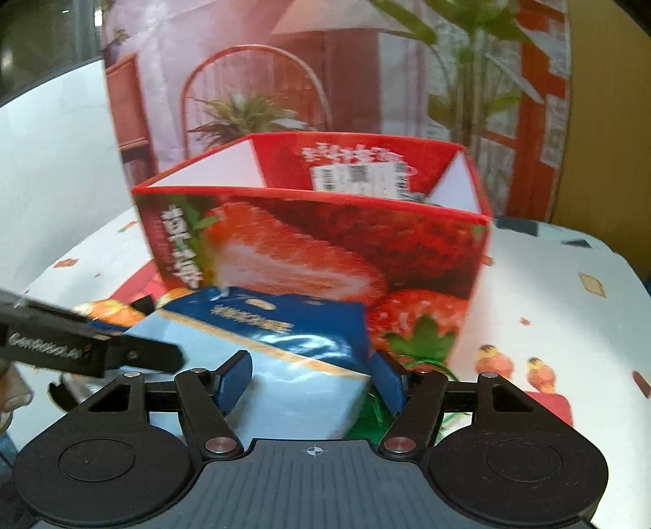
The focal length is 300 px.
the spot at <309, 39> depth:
486 millimetres.
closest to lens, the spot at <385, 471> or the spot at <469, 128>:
The spot at <385, 471>.
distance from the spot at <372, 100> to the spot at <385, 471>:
646 millimetres.
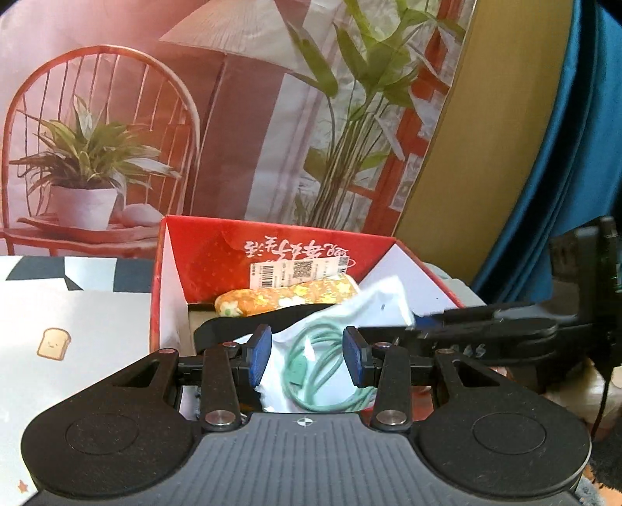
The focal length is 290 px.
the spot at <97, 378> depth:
210 millimetres.
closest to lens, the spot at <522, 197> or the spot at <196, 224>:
The spot at <196, 224>.
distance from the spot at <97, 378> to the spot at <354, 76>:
609 millimetres.
